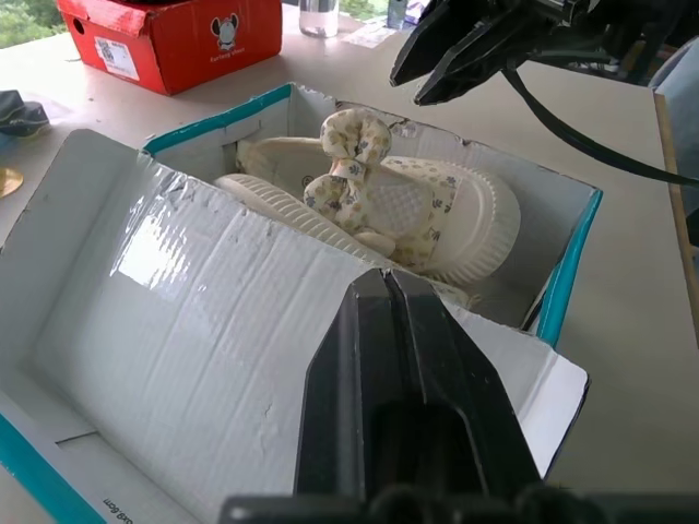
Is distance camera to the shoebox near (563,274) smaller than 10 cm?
no
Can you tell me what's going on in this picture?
Black gripper jaws reach toward a white and teal cardboard box holding pale slippers with floral bows, on a table with a red box behind it.
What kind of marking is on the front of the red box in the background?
It has a white cartoon animal face with lettering below it.
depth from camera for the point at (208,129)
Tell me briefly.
Roughly 24.5 cm from the viewpoint.
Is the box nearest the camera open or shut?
It is open, with its lid tilted back.
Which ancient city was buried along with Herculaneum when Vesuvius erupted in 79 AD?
Pompeii
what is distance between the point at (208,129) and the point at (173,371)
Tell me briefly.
13.9 cm or so.
